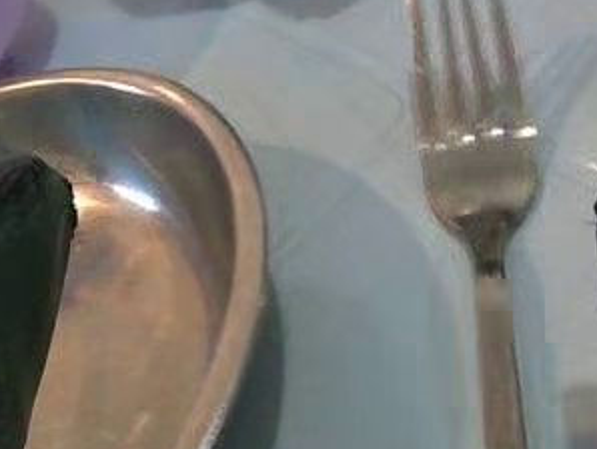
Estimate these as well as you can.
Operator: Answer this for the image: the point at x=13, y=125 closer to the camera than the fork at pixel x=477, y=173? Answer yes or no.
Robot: No
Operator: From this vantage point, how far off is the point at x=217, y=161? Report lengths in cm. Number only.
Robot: 15.3
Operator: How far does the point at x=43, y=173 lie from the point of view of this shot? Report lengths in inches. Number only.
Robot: 3.7
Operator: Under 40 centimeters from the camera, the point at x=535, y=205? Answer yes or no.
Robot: Yes
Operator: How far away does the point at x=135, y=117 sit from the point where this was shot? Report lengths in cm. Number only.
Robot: 18.1
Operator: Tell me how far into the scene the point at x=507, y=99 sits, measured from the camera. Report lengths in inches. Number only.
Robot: 6.8
